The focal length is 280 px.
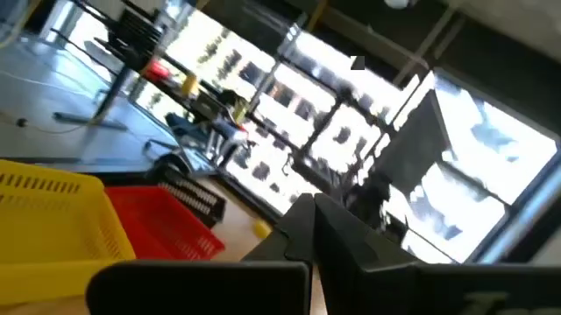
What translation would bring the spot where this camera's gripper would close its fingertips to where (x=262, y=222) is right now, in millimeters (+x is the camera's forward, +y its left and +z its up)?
(638, 64, -146)

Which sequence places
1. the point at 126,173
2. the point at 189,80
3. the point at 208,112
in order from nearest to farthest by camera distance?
the point at 126,173 < the point at 208,112 < the point at 189,80

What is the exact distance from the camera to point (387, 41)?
3366mm

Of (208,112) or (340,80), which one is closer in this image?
(208,112)

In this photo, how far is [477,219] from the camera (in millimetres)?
3327

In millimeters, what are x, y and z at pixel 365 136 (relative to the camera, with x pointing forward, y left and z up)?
(3295, -964, 271)

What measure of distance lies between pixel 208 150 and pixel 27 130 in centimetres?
158.1

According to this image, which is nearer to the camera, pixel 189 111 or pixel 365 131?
pixel 189 111

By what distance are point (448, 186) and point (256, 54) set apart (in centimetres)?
293.0

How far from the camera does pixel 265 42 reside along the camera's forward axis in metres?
3.697

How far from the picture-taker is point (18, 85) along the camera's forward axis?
2654mm

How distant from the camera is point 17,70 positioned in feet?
9.566

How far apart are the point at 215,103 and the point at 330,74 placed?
184.8 cm

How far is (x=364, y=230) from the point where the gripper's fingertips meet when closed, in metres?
0.037

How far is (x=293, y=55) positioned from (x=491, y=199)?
9.687 ft

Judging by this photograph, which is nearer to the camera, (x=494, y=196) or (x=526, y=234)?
(x=526, y=234)

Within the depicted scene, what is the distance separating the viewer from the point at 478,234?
332.3 cm

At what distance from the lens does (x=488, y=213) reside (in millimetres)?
3293

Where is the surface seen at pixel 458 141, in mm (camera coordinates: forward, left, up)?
(3301, -2064, 222)

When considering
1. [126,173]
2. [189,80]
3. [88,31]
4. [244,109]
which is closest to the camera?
[126,173]

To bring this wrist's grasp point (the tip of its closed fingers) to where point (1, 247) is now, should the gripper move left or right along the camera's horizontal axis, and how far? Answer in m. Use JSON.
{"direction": "left", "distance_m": 0.281}

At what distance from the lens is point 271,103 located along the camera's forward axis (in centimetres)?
370.9

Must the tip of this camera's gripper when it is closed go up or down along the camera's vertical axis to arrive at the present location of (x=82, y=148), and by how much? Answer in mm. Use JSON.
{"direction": "up", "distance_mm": 120}

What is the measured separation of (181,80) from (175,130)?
1.918 ft

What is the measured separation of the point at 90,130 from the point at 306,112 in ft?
7.782

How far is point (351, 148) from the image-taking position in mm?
3285

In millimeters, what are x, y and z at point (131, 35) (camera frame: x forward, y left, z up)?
(2338, 1259, 1041)
